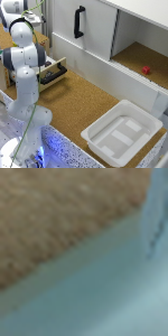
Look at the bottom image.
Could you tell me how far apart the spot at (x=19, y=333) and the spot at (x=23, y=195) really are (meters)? around 0.123 m
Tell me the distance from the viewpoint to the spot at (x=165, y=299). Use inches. around 14.1 in
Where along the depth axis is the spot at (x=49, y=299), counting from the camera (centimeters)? around 35.5 cm
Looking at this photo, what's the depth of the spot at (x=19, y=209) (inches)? around 10.5 in
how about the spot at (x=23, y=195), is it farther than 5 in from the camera yes
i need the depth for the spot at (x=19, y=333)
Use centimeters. around 34.5 cm
